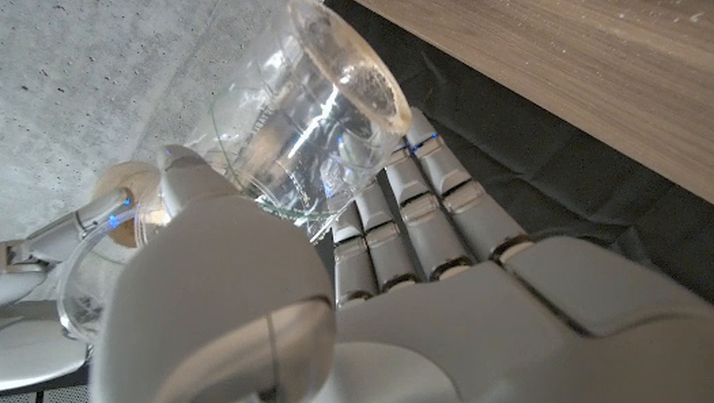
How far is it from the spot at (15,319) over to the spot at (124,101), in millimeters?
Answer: 710 mm
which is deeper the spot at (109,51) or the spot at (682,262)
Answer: the spot at (109,51)
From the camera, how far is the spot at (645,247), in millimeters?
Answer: 315 mm
